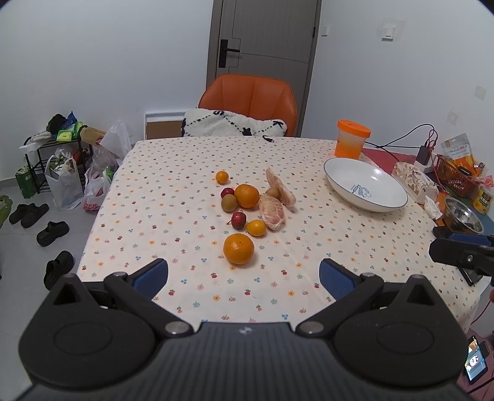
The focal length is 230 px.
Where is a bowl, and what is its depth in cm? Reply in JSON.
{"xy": [362, 184], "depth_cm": 50.4}
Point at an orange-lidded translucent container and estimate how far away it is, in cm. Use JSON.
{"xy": [352, 135], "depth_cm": 57.6}
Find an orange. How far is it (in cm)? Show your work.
Location: (237, 247)
Edge pixels: (238, 233), (238, 264)
Size in the image = 264 − 233 = 31 px
Actual size ≈ 3.9 cm
Distance from the camera = focal length × actual size / size in the image = 230 × 3.9 / 31 = 28.9 cm
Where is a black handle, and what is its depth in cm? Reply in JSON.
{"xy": [223, 43], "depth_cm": 144.3}
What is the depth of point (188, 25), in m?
1.293
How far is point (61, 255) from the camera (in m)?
0.986
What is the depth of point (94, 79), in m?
1.315
